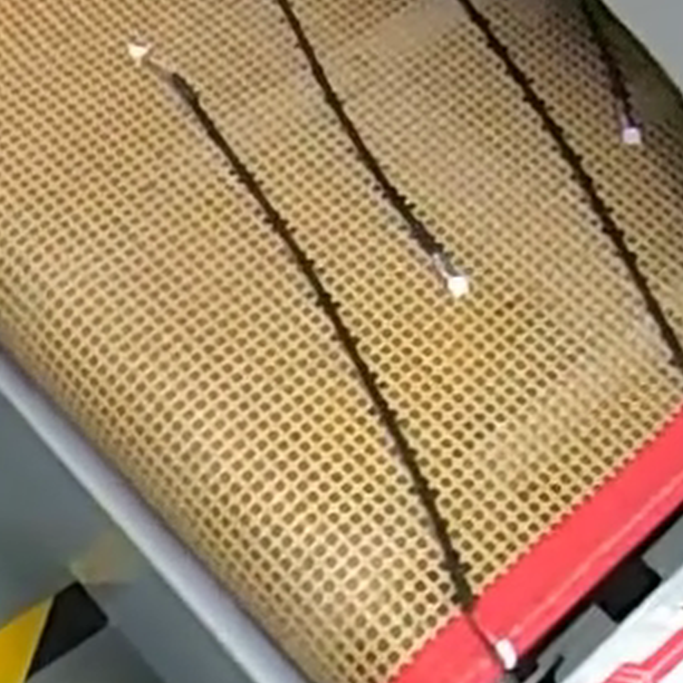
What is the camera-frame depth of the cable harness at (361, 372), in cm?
49.0
